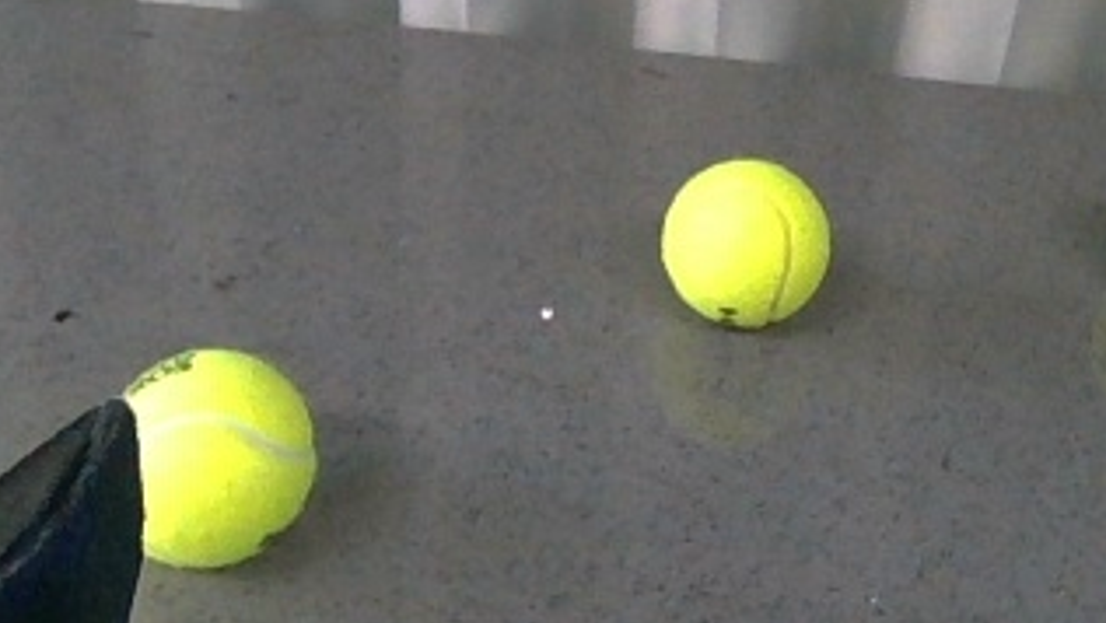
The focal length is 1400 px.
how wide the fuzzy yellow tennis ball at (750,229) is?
6.4 centimeters
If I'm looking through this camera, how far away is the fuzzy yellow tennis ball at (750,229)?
53.6 centimeters
